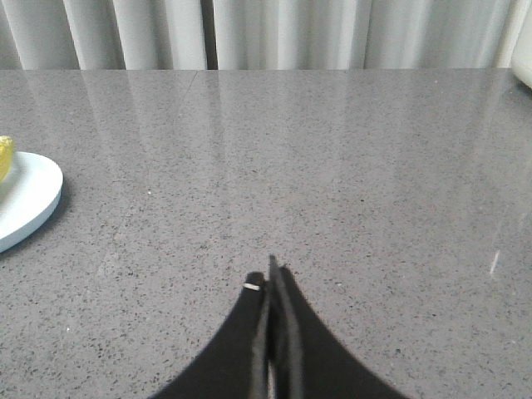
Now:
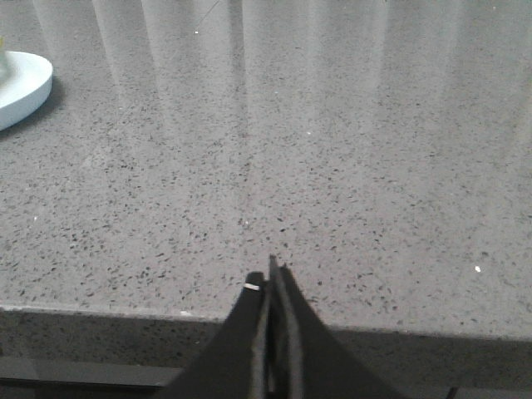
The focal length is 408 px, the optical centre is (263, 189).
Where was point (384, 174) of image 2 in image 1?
[332, 275]
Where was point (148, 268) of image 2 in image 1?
[158, 374]
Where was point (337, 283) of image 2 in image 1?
hidden
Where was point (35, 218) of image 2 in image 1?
[67, 329]
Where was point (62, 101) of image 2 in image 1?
[71, 202]
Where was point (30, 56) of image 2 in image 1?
[39, 157]
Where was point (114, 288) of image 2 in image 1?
[135, 392]
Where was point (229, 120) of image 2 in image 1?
[212, 220]
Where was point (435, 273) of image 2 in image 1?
hidden
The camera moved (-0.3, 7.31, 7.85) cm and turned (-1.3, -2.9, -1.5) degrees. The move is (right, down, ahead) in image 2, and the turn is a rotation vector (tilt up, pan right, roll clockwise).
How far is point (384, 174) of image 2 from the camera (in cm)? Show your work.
Same point in image 1: (332, 275)
Lens distortion: small
Corrected for the turn = (332, 275) rotated by (1.3, 2.9, 1.5) degrees = (351, 268)
Shift in y = 268 − 174 = 94 px
Pixels from centre = 268 − 189 = 79 px
Depth = (focal length × move down − pixels from centre × move ahead) ÷ shift = (408 × 7.31 − 79 × 7.85) ÷ 94 = (2982.48 − 620.15) ÷ 94 = 2362.33 ÷ 94 = 25.1 cm
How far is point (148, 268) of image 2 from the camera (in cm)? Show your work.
Same point in image 1: (158, 374)
Lens distortion: small
Corrected for the turn = (158, 374) rotated by (1.3, 2.9, 1.5) degrees = (176, 358)
Shift in y = 358 − 268 = 90 px
Pixels from centre = 358 − 189 = 169 px
Depth = (focal length × move down − pixels from centre × move ahead) ÷ shift = (408 × 7.31 − 169 × 7.85) ÷ 90 = (2982.48 − 1326.65) ÷ 90 = 1655.83 ÷ 90 = 18.4 cm
